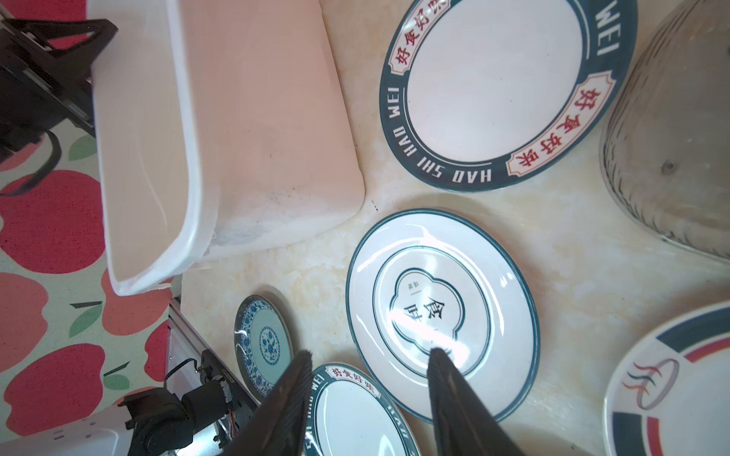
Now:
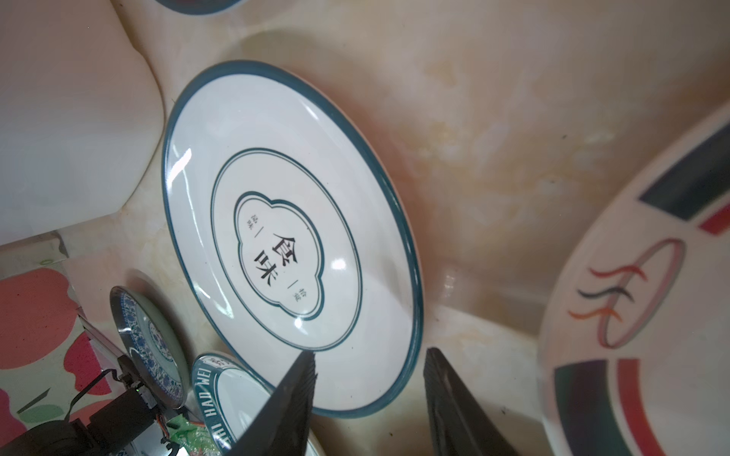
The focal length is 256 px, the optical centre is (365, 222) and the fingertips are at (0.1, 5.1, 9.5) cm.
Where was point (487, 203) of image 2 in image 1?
[577, 317]
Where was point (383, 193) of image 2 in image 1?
[523, 294]
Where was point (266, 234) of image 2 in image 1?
[421, 295]
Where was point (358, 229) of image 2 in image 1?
[495, 310]
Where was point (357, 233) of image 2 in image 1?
[494, 312]
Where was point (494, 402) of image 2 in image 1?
[567, 439]
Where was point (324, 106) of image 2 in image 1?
[494, 243]
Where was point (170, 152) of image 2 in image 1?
[371, 235]
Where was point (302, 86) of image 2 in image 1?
[480, 230]
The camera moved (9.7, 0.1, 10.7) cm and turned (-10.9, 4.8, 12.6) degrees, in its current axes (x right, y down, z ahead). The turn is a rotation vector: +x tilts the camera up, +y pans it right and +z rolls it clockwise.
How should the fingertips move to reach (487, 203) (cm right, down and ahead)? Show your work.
Same point in image 1: (577, 317)
Lens distortion: small
Without the rotation = (577, 317) rotated by (10.9, -4.8, -12.6) degrees = (546, 220)
Shift in x = 546 - 487 = 59 px
Pixels from centre = 546 - 365 = 181 px
Depth = (focal length · move right - pixels from centre · move ahead) / shift = (256 · 9.7 - 181 · 10.7) / 59 = (2483.2 - 1936.7) / 59 = 546.5 / 59 = 9.3 cm
Right of the camera = (x - centre x) · depth / focal length = (487 - 365) · 9.3 / 256 = 4.4 cm
Down from the camera = (y - centre y) · depth / focal length = (203 - 222) · 9.3 / 256 = -0.7 cm
Offset = (right, down, depth) - fingertips = (4.4, -0.7, 9.3) - (0.1, 5.1, 9.5) = (4.3, -5.8, -0.2) cm
Between the fingers? no
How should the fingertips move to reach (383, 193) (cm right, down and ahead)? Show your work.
Same point in image 1: (523, 294)
Lens distortion: small
Without the rotation = (523, 294) rotated by (10.9, -4.8, -12.6) degrees = (498, 211)
Shift in x = 498 - 383 = 115 px
Pixels from centre = 498 - 365 = 133 px
Depth = (focal length · move right - pixels from centre · move ahead) / shift = (256 · 9.7 - 133 · 10.7) / 115 = (2483.2 - 1423.1) / 115 = 1060.1 / 115 = 9.2 cm
Right of the camera = (x - centre x) · depth / focal length = (383 - 365) · 9.2 / 256 = 0.6 cm
Down from the camera = (y - centre y) · depth / focal length = (193 - 222) · 9.2 / 256 = -1.0 cm
Offset = (right, down, depth) - fingertips = (0.6, -1.0, 9.2) - (0.1, 5.1, 9.5) = (0.5, -6.1, -0.3) cm
Between the fingers? no
